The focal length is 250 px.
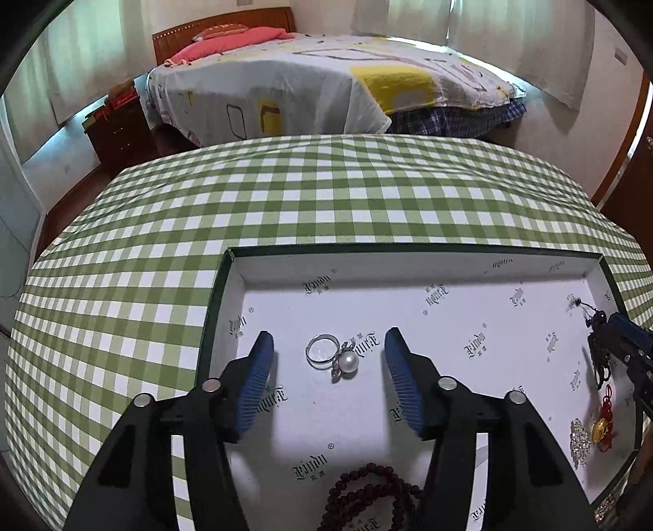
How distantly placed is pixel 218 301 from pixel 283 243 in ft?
0.246

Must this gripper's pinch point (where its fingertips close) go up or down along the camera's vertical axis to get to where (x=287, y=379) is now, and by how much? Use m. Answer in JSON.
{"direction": "down", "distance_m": 0.022}

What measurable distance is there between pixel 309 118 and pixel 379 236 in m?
0.330

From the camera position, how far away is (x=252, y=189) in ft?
0.705

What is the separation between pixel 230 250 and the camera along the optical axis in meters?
0.132

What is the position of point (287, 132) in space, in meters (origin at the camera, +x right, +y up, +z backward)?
(-0.087, 0.290, -0.453)

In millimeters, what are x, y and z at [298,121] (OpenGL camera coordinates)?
(-61, 288, -412)

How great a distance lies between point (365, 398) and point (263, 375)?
0.184 ft

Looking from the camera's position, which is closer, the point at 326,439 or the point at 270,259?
the point at 326,439

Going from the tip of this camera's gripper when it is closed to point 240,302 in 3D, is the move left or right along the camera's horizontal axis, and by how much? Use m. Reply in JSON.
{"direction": "left", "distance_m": 0.054}

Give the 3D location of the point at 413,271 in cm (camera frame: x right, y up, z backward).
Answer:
(5.1, 0.1, -14.8)

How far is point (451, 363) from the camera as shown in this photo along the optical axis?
0.128 m

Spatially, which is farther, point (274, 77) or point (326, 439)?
point (274, 77)

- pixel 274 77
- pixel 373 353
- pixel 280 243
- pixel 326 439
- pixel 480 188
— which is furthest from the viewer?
pixel 274 77

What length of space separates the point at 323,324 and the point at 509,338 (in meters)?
0.127

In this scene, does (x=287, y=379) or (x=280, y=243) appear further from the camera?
(x=280, y=243)

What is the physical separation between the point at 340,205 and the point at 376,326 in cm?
10.7

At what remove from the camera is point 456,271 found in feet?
0.490

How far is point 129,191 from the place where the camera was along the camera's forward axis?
0.895ft

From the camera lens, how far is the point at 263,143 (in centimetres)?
31.2

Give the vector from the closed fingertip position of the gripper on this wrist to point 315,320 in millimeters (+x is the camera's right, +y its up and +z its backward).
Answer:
(-8, 7, -14)

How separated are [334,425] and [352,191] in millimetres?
181

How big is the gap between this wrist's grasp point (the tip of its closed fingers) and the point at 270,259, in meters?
0.054

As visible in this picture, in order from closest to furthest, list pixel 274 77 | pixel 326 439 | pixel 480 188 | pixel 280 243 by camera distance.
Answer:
pixel 326 439 → pixel 280 243 → pixel 480 188 → pixel 274 77

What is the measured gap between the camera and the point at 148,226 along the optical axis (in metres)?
0.195

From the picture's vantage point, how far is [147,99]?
3.866ft

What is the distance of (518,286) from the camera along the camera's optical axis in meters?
0.155
